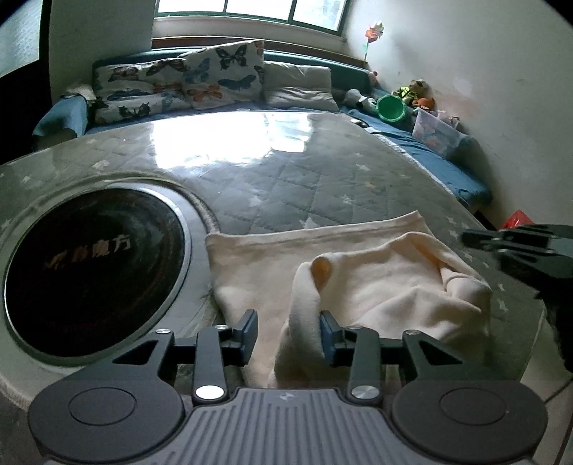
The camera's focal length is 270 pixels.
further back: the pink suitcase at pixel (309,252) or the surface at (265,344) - Not in the image
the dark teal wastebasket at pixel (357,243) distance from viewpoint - No dark teal wastebasket in this image
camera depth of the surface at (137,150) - 0.356 m
